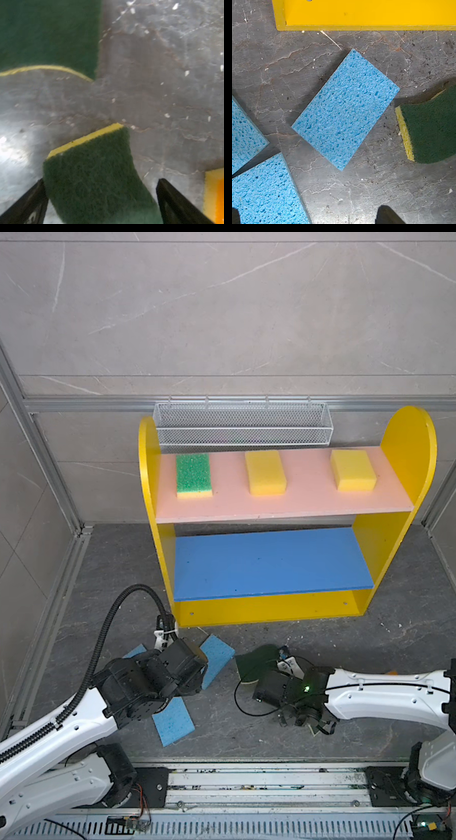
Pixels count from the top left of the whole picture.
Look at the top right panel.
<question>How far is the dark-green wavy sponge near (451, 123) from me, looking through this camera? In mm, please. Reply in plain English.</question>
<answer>In camera coordinates, the dark-green wavy sponge near (451, 123) has a depth of 257 mm.</answer>
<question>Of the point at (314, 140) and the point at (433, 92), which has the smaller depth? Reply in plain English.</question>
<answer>Between the point at (433, 92) and the point at (314, 140), the nearer to the camera turns out to be the point at (314, 140).</answer>
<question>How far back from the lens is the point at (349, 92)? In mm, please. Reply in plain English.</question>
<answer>The estimated depth of the point at (349, 92) from the camera is 239 mm.</answer>
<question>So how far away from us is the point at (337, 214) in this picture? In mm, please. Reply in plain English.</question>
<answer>The point at (337, 214) lies at roughly 232 mm from the camera.</answer>
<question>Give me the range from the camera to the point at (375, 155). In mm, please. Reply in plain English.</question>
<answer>In this image, the depth of the point at (375, 155) is roughly 253 mm.</answer>
